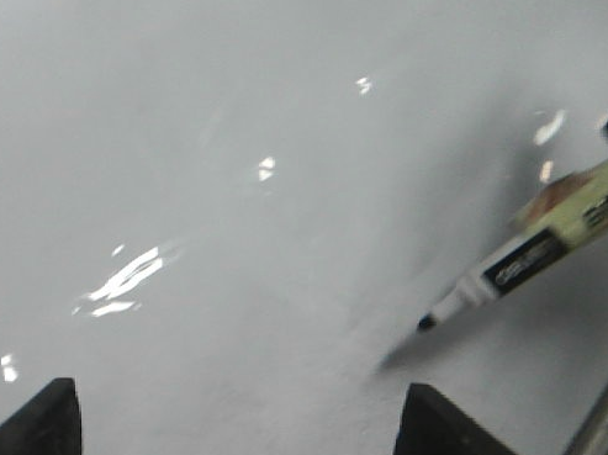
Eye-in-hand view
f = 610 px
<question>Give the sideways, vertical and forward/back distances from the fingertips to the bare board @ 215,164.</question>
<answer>It's 0.7 cm to the left, 2.2 cm up and 12.9 cm forward.</answer>
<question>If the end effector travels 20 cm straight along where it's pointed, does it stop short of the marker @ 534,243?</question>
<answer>Nope.</answer>
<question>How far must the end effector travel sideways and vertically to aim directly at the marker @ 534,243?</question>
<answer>Roughly 10.3 cm to the right and 0.0 cm up.</answer>
